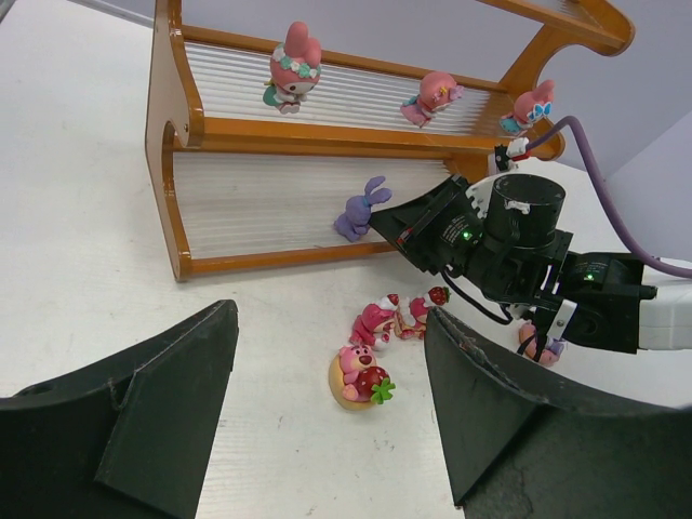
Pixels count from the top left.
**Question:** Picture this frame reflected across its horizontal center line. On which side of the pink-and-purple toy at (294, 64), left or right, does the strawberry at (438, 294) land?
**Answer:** right

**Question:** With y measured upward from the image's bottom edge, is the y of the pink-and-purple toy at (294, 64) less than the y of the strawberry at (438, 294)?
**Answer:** no

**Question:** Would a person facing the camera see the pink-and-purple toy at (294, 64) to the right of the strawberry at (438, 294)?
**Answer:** yes

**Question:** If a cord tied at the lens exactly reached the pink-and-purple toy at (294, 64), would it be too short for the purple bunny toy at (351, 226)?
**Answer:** yes

